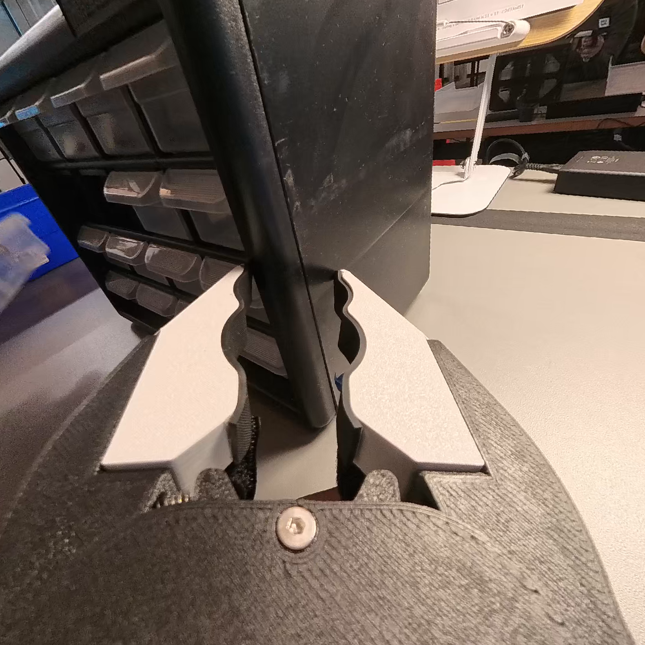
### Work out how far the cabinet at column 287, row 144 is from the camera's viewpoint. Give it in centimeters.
About 10.6cm

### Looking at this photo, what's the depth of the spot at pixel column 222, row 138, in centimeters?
About 9.5cm

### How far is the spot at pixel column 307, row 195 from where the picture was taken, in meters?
About 0.121m

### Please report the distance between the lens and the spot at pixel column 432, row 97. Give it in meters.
About 0.188m

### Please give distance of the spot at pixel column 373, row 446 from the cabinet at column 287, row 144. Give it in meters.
About 0.095m

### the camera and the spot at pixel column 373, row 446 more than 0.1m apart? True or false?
False

